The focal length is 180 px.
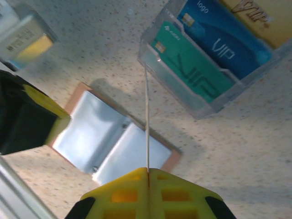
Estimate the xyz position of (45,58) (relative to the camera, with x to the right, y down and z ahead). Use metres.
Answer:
(-0.137, -0.072, 0.239)

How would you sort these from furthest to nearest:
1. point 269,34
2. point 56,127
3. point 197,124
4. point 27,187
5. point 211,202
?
point 27,187, point 197,124, point 56,127, point 269,34, point 211,202

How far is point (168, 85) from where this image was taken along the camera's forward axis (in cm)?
21.2

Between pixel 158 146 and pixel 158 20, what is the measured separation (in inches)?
5.51

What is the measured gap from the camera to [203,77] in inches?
6.83

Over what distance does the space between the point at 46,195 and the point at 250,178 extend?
0.28 metres

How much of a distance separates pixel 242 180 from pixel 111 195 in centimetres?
20.0

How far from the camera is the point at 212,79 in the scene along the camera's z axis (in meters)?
0.17

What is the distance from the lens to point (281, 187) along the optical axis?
20.6cm

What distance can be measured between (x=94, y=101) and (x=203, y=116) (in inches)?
5.19

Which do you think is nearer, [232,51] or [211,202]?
[211,202]

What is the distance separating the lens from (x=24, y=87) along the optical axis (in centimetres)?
16.9

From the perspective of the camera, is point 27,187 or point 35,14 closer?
point 35,14

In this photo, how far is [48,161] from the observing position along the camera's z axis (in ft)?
0.84

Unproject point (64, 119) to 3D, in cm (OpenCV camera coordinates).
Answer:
(-8.7, 0.9, 18.8)

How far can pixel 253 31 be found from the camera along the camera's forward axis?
0.15 m

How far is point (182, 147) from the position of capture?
8.69 inches

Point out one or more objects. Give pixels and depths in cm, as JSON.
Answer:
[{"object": "credit card", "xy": [192, 62], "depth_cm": 17.2}]
